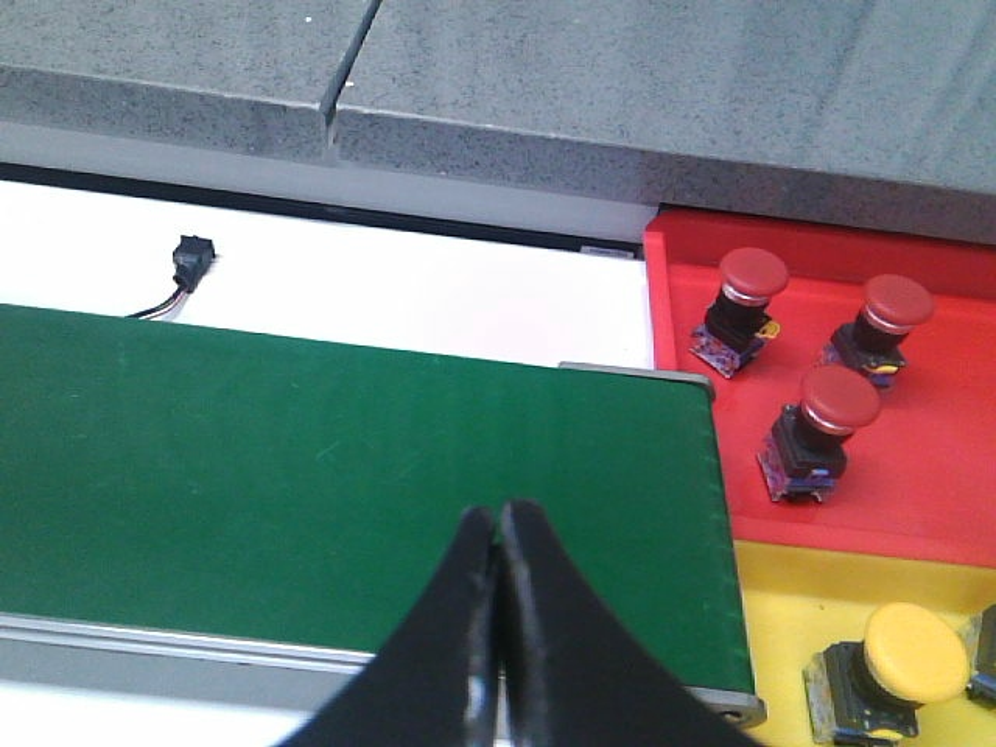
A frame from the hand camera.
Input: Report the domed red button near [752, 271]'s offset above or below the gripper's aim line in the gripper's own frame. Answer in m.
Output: 0.04 m down
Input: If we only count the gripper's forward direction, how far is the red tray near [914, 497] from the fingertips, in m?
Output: around 0.28 m
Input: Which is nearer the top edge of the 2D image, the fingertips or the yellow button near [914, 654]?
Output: the fingertips
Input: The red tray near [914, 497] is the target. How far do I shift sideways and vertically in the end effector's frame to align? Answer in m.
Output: 0.23 m right and 0.15 m down
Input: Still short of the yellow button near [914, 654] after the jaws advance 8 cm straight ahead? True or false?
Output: true
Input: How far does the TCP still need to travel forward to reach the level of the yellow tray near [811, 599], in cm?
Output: around 22 cm
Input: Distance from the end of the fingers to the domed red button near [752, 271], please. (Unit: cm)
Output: around 35 cm
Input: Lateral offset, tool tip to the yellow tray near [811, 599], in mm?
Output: 152 mm right
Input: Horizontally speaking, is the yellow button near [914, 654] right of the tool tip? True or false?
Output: true
